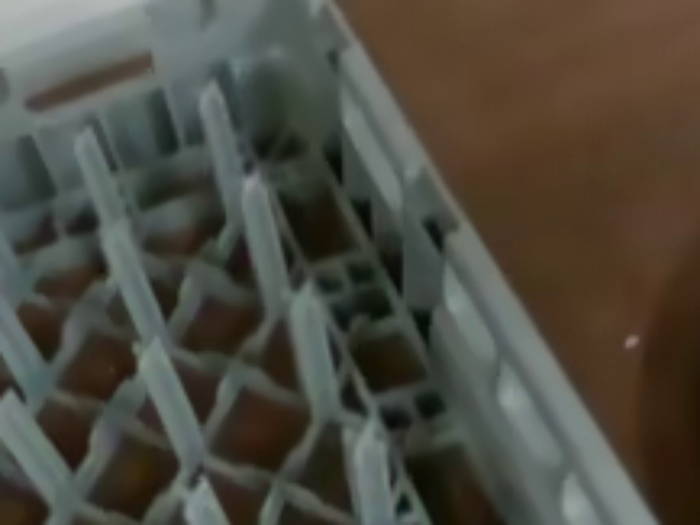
Question: Find the depth of the surface at [556, 162]. Report lengths in centimeters. No need to be exact. Leave out the unit.
Answer: 50

Question: Judging from the image, how far is the surface at [195, 17] from the surface at [688, 210] (centimeters)? No need to be exact. Leave out the unit.
Answer: 22

Question: Tell me the distance from the viewpoint to the surface at [333, 204]. Report lengths in centimeters. No need to be exact. Leave out the unit.
Answer: 48

Question: Give me the depth of the surface at [195, 17]. Report lengths in centimeters. No need to be exact. Leave out the unit.
Answer: 45

Question: What distance is there between the surface at [614, 256] and the surface at [369, 194] (centimeters)? No need to be exact. Leave out the unit.
Answer: 10

Question: How far back from the lens is the surface at [688, 210] (centimeters)? No need to be exact. Leave out the unit.
Answer: 48

